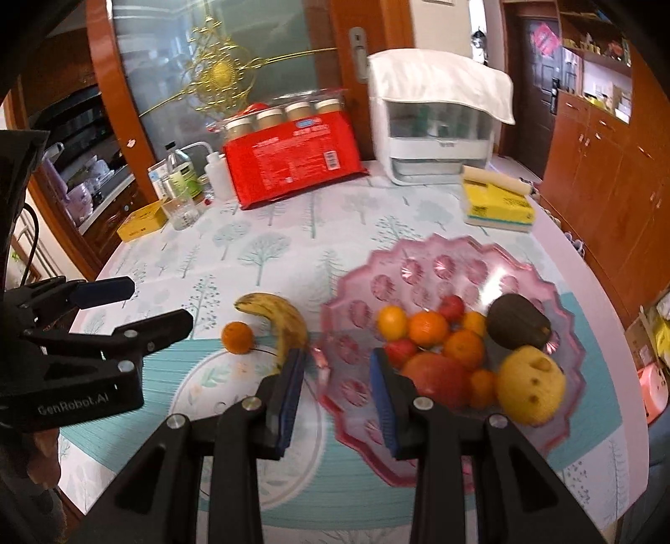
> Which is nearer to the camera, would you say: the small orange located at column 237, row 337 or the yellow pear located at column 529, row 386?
The yellow pear, it seems.
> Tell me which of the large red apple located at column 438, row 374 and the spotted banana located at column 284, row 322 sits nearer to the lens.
The closer one is the large red apple.
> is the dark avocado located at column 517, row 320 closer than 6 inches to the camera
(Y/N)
N
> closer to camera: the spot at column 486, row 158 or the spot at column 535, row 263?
The spot at column 535, row 263 is the nearer one.
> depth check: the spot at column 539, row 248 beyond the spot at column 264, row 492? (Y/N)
Y
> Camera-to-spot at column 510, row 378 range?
6.6 inches from the camera.
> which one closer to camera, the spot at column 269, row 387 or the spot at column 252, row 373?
The nearer one is the spot at column 269, row 387.
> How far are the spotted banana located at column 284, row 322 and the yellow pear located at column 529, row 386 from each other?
roughly 10.0 inches
